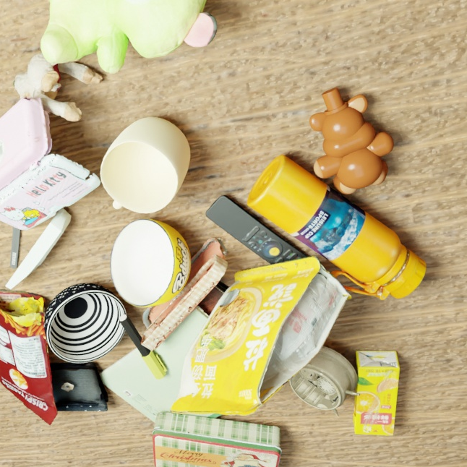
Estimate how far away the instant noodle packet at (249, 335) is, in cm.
82.8
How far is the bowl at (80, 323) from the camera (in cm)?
97.6
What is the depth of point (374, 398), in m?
0.96
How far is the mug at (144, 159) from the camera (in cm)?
81.9
